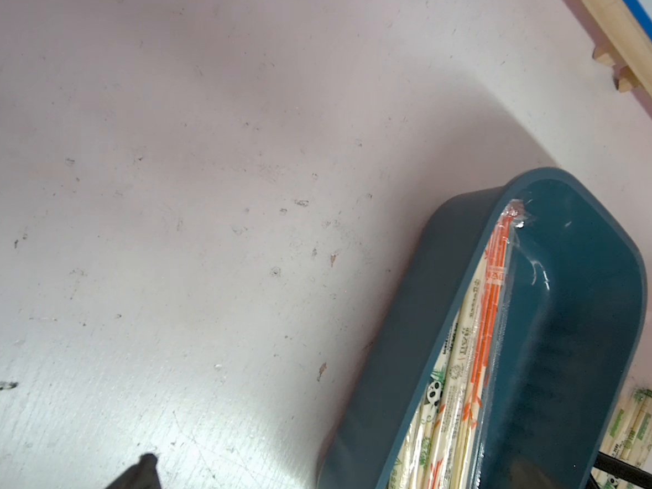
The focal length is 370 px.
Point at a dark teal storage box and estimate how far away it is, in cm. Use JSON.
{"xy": [578, 285], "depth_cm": 26.9}
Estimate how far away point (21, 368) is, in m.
0.16
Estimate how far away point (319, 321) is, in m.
0.21
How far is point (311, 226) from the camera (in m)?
0.20
